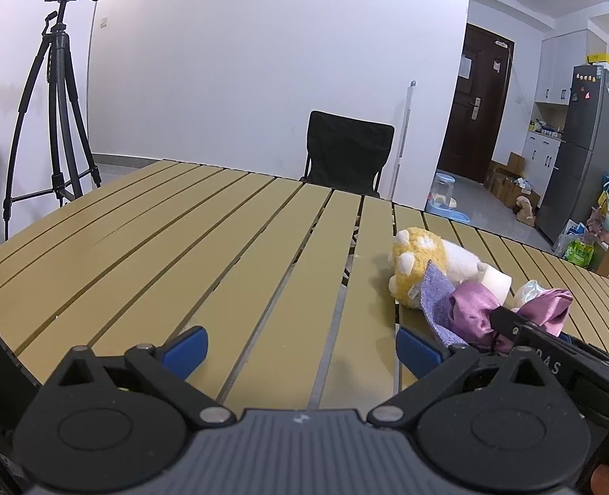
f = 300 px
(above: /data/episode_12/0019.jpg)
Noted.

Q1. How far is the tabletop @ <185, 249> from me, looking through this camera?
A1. Maybe 32.4 cm.

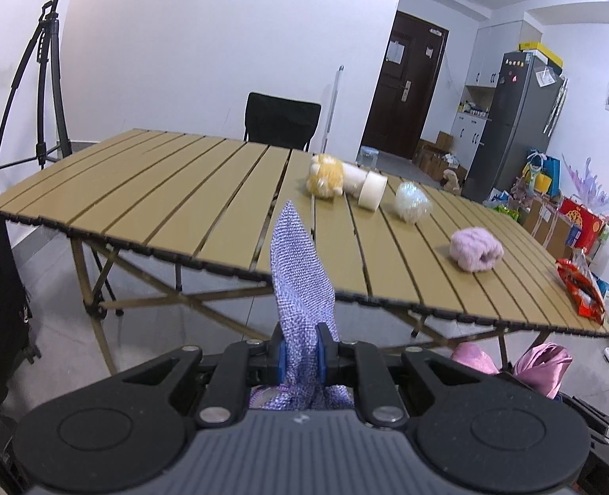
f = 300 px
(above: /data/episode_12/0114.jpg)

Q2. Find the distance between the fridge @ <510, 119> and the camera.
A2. About 214.5 cm from the camera.

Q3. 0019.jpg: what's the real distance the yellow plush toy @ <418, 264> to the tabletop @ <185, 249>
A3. Estimated: 25.3 cm.

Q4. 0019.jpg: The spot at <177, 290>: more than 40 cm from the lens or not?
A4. no

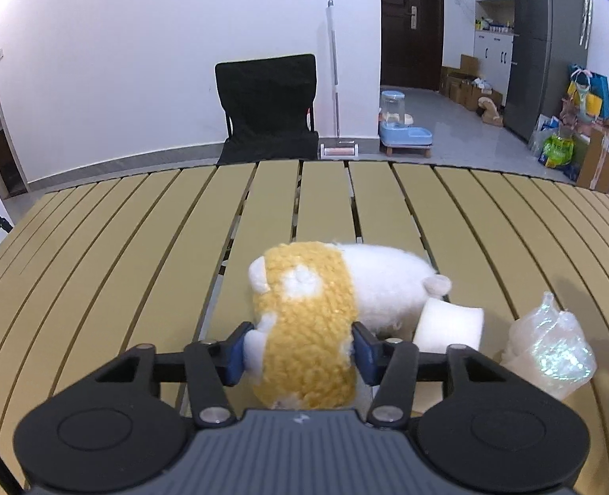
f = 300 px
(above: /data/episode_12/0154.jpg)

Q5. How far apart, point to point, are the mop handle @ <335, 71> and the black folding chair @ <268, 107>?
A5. I get 56.4 cm.

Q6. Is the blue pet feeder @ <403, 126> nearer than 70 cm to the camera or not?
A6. no

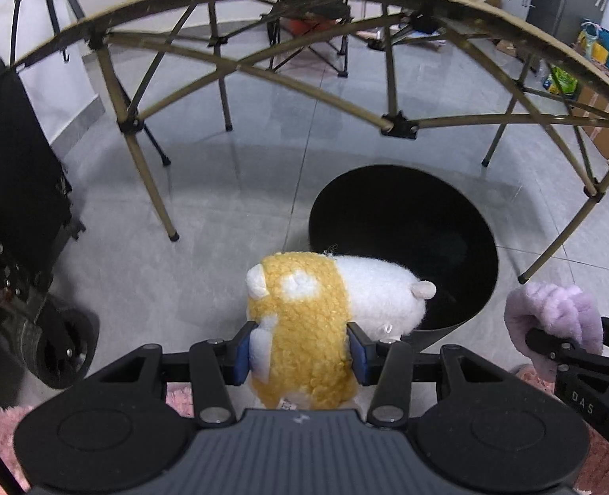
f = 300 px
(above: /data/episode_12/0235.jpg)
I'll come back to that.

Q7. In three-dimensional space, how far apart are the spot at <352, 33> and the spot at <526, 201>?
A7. They're about 80.0 cm apart.

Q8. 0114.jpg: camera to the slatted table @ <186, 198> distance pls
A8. It's 38.4 cm away.

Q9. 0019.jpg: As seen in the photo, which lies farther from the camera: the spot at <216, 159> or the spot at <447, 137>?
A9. That would be the spot at <447, 137>.

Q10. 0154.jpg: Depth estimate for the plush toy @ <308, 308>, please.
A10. The plush toy @ <308, 308> sits about 13.8 cm away.

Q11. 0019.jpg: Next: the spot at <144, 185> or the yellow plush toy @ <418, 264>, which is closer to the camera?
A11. The closer one is the yellow plush toy @ <418, 264>.

